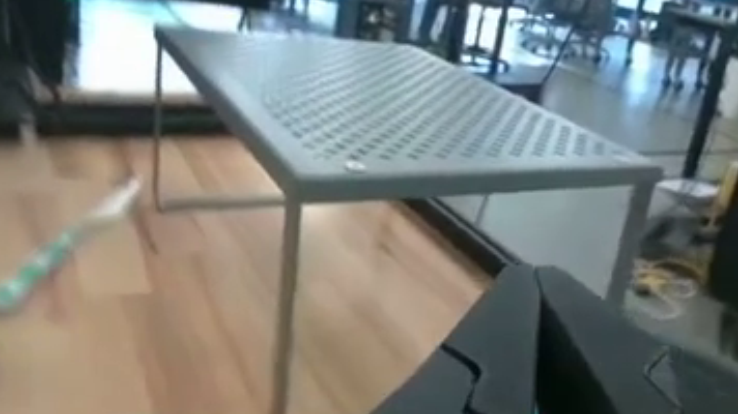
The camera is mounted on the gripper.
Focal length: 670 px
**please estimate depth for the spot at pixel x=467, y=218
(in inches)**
24in

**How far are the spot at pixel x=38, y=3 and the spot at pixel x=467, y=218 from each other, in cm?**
70cm

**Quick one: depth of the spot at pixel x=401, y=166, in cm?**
31cm

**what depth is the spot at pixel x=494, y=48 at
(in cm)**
455cm

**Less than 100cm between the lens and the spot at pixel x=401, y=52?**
yes

